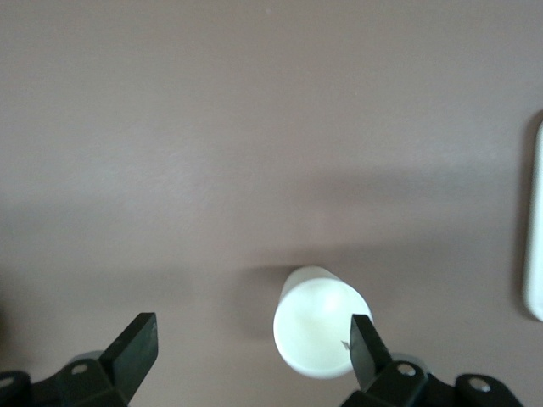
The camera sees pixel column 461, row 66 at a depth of 32.0cm.
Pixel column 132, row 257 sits 33.5cm from the camera.
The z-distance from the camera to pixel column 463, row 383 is 9.9cm.
